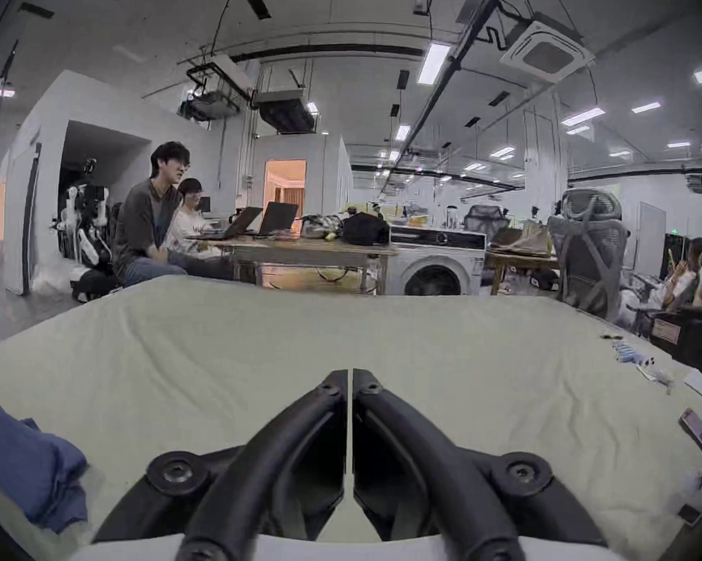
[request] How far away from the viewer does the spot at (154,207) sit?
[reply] The camera depth at the spot at (154,207) is 108 centimetres.
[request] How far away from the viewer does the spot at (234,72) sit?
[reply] The camera depth at the spot at (234,72) is 277 centimetres.
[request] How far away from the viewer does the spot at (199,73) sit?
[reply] The camera depth at the spot at (199,73) is 312 centimetres.
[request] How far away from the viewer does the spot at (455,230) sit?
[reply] The camera depth at the spot at (455,230) is 130 centimetres.
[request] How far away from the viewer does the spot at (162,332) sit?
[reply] The camera depth at the spot at (162,332) is 48 centimetres.
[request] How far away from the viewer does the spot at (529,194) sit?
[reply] The camera depth at the spot at (529,194) is 518 centimetres.
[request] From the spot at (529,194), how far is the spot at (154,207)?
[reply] The actual distance between the spot at (529,194) and the spot at (154,207) is close to 745 centimetres.
